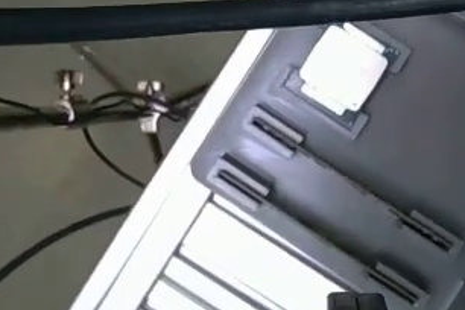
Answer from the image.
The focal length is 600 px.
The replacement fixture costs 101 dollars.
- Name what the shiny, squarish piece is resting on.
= It is resting on the grey panel.
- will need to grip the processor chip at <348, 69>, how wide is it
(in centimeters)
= 4.2
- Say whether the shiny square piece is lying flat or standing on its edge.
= It is lying flat.
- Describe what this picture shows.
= A grey panel with a silvery square piece and two long narrow strips with raised ends sits by a white frame, with dark cables and metal clamps on the left.
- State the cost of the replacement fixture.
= The replacement fixture costs 101 dollars.
